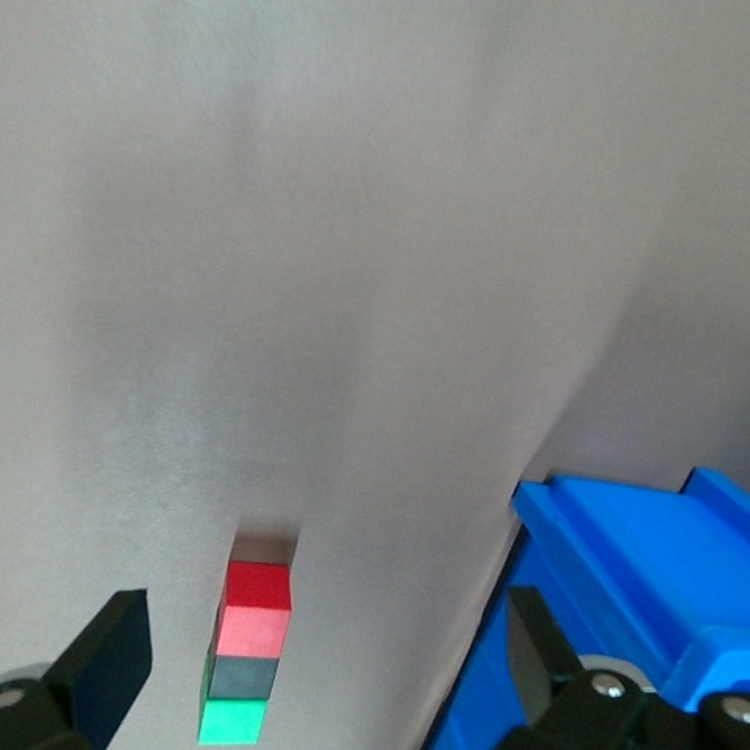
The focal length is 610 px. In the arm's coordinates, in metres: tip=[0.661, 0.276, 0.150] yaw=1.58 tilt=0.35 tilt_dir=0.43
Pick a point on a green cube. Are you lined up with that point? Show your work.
Green cube: at (230, 722)
Going straight down, the gripper lands at: (294, 368)
Offset right in the picture ≈ -0.052 m
Offset up in the picture ≈ -0.200 m
Picture right, in the arm's axes = (cos(yaw), sin(yaw)) = (cos(1.58), sin(1.58)) = (-0.009, 1.000)
Picture up, in the arm's axes = (-sin(yaw), cos(yaw)) = (-1.000, -0.009)
Move = offset right × picture right + offset up × picture up = -0.052 × (-0.009, 1.000) + (-0.200) × (-1.000, -0.009) = (0.200, -0.050) m
Goal = tip + move = (0.661, 0.276) + (0.200, -0.050) = (0.861, 0.226) m
Distance to move = √(0.200² + (-0.050)²) = 0.206 m
Lined up (within 0.02 m)? 0.206 ≥ 0.02, so no
